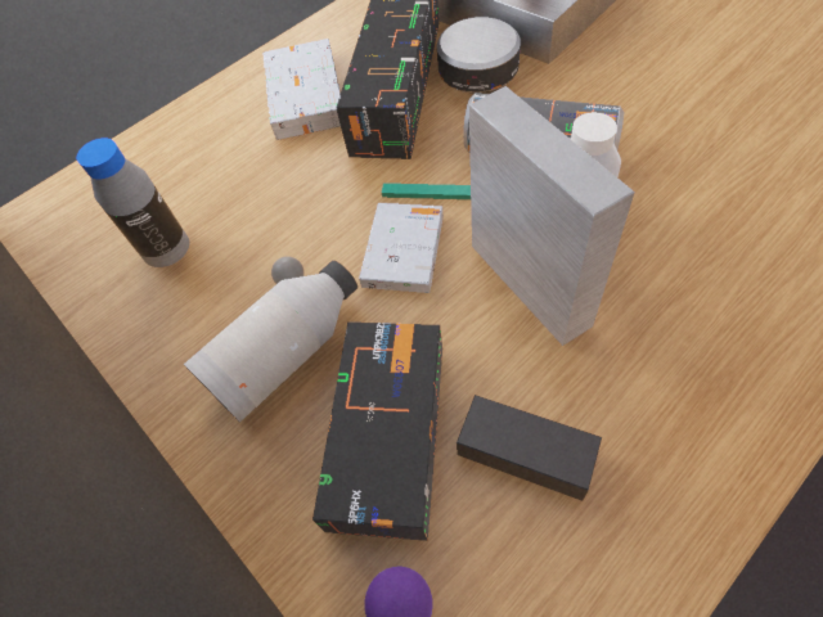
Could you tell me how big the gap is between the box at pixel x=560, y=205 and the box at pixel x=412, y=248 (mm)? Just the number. 29
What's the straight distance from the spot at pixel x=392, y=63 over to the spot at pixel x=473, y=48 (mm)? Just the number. 96
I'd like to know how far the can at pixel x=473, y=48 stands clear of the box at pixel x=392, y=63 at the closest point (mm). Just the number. 10
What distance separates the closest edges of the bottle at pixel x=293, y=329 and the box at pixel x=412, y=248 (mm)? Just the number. 10
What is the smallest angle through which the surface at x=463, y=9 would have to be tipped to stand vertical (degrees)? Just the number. 0
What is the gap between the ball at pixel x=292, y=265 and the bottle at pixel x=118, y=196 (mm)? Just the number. 95
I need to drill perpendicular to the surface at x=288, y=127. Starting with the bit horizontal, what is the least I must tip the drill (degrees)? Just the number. 0
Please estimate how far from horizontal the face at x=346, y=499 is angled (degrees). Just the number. 0
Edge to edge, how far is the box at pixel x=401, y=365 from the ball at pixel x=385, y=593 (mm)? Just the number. 20
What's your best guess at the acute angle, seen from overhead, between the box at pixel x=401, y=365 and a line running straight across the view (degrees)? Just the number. 84
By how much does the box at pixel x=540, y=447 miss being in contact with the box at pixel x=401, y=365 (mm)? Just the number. 16
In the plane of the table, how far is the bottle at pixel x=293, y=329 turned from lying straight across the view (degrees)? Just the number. 47
